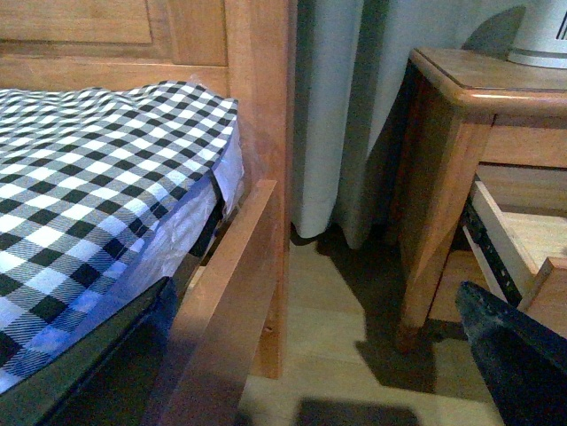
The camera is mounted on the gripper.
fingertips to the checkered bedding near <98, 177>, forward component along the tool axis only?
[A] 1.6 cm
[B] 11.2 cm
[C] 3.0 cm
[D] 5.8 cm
B

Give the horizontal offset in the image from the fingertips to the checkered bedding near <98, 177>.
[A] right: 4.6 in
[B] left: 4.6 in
B

